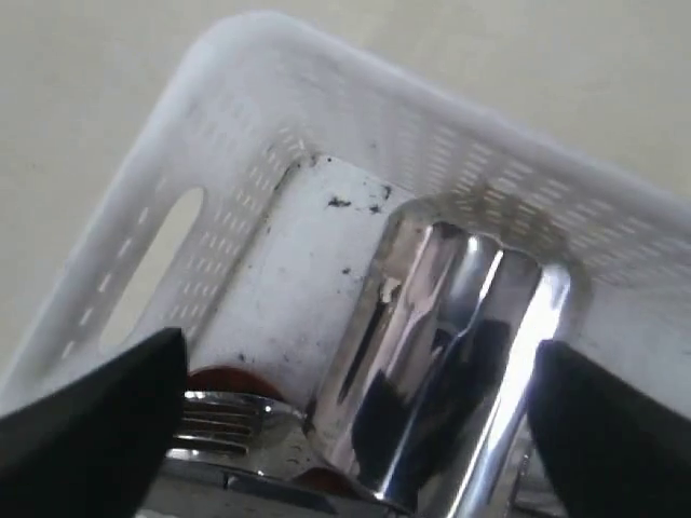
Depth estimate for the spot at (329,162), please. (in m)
Around 0.217 metres.
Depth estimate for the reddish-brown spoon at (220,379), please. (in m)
Around 0.197 metres.
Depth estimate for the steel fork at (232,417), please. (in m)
Around 0.192 metres.
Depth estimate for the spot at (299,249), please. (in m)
Around 0.215 metres.
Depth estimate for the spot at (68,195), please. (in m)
Around 0.226 metres.
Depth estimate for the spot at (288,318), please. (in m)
Around 0.213 metres.
